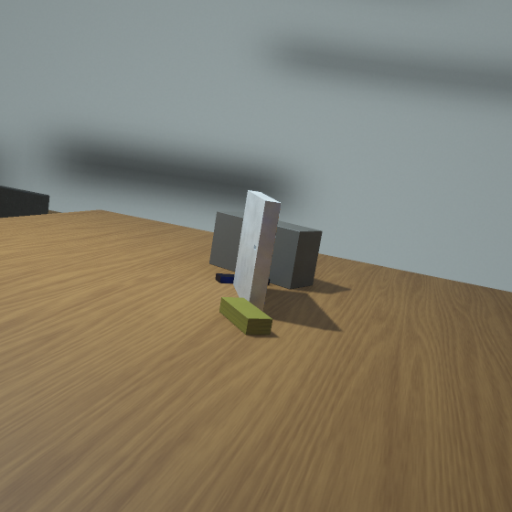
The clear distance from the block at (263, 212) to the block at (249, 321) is 0.5 cm.
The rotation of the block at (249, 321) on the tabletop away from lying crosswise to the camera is 65°.
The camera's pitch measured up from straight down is 80°.
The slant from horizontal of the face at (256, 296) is 90°.
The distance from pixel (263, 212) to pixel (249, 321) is 14.5 cm.
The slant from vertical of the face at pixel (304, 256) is 0°.
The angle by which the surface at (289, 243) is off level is 90°.
